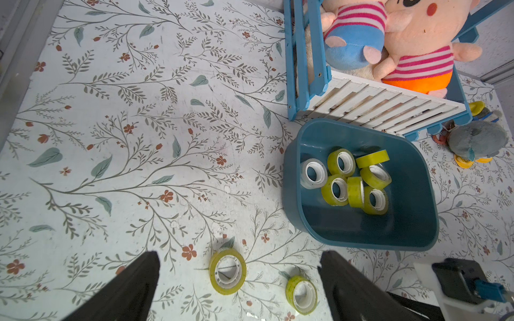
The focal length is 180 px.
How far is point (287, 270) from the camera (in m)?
0.263
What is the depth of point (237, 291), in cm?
24.1
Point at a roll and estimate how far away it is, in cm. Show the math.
Location: (316, 183)
Endpoints: (313, 158), (313, 188)
Apparent size = 188 - 158 = 30 px
Real size ≈ 4.7 cm
Depth = focal length · real size / apparent size = 180 · 4.7 / 30 = 28.2 cm
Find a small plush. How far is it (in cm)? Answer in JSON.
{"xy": [416, 68], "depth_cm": 29.8}
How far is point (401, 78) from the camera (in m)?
0.315
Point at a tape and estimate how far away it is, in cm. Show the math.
Location: (300, 290)
Endpoints: (291, 304), (312, 284)
Apparent size = √((312 - 291)² + (304 - 284)²) = 29 px
Real size ≈ 4.1 cm
Depth = focal length · real size / apparent size = 180 · 4.1 / 29 = 25.4 cm
